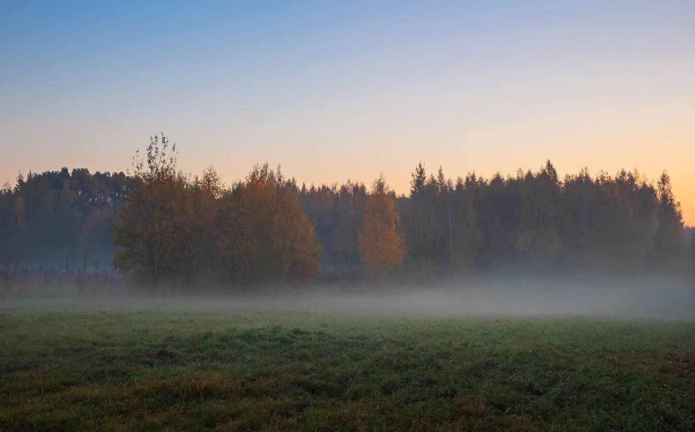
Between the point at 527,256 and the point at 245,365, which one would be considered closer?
the point at 245,365

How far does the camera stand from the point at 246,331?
14742 millimetres

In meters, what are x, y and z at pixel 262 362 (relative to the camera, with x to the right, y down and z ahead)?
(-2.26, 3.88, 11.32)

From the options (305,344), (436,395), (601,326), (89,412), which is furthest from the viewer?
(601,326)

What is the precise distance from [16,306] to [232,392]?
88.1 feet

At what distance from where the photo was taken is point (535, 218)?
251 ft

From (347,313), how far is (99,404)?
22029 millimetres

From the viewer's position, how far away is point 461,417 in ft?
26.1

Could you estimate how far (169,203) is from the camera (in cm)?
4178

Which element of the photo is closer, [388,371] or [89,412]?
[89,412]

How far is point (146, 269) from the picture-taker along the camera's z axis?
136ft

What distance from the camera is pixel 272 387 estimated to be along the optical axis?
938 centimetres

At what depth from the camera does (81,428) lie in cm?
688

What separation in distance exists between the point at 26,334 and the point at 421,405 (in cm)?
1379

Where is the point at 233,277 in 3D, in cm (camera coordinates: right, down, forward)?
(-1226, 663, 4600)

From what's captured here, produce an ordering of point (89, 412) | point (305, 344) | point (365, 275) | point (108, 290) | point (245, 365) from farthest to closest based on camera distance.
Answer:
point (365, 275)
point (108, 290)
point (305, 344)
point (245, 365)
point (89, 412)

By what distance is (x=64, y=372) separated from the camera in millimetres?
9938

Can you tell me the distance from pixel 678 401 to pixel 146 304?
3203cm

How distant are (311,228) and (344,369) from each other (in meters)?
38.3

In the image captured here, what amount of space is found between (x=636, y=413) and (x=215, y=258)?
4223 cm

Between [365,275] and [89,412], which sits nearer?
[89,412]

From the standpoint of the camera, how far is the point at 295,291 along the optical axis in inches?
1845

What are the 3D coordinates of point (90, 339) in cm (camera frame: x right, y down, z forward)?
(-813, 390, 1355)
